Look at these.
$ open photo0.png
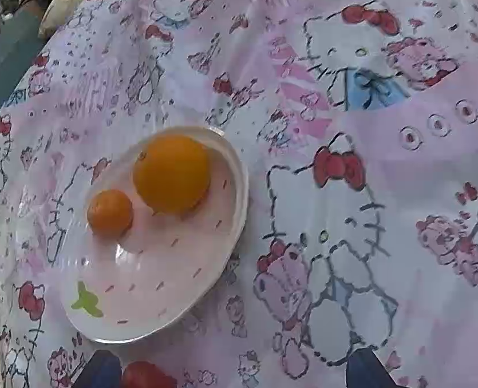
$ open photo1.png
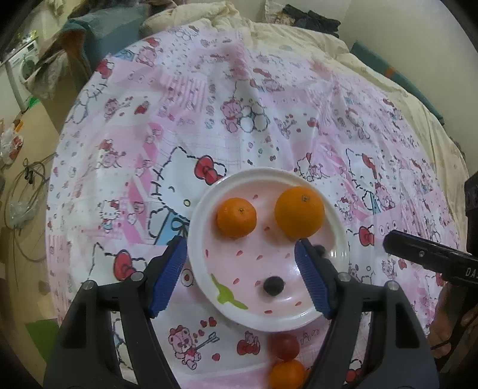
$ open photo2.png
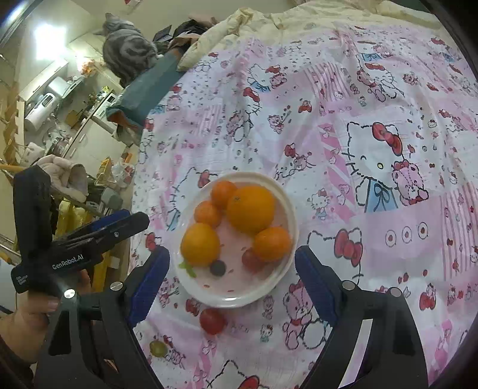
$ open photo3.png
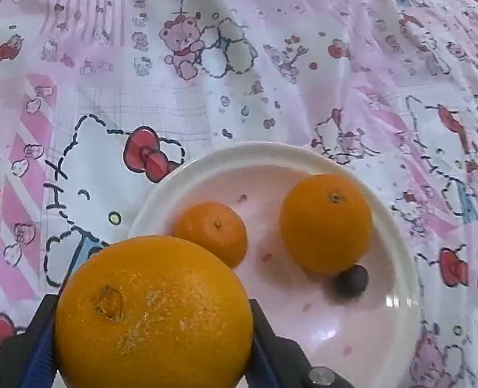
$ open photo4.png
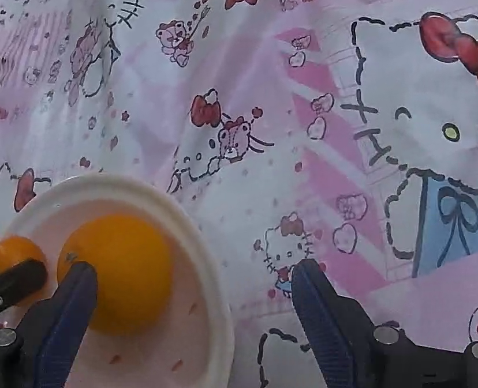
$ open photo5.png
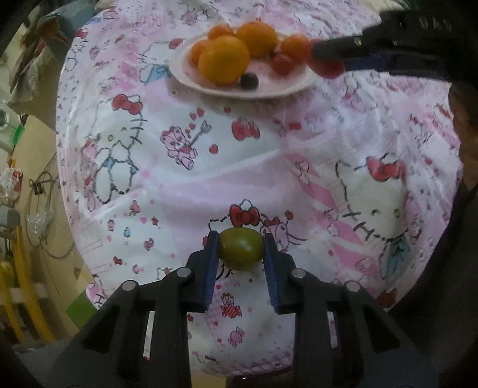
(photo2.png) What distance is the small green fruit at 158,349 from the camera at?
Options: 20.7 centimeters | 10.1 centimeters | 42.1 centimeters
20.7 centimeters

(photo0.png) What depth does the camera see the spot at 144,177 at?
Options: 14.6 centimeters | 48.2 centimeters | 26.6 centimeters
26.6 centimeters

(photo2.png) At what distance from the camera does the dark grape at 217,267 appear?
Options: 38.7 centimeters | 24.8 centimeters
24.8 centimeters

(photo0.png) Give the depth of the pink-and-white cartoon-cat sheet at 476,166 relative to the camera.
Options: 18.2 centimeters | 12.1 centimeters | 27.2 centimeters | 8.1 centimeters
18.2 centimeters

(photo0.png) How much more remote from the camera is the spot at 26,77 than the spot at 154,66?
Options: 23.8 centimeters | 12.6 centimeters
12.6 centimeters

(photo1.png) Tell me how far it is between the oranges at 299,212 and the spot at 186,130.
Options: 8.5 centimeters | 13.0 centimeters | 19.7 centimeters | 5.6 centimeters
19.7 centimeters

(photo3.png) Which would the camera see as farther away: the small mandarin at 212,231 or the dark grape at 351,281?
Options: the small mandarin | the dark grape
the dark grape

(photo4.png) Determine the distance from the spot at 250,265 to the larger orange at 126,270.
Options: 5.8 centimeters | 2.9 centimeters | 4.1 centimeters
5.8 centimeters

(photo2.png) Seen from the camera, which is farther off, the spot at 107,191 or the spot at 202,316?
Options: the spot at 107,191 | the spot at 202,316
the spot at 107,191

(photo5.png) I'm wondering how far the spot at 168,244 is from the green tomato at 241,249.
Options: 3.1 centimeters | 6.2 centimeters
6.2 centimeters

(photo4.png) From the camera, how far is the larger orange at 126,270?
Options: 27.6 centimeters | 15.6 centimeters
15.6 centimeters

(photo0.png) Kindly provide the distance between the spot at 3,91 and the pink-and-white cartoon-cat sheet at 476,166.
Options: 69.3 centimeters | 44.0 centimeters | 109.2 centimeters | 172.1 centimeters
69.3 centimeters

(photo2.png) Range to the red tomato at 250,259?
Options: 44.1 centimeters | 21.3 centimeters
21.3 centimeters

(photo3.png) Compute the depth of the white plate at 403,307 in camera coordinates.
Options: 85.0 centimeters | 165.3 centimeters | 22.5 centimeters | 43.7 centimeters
22.5 centimeters

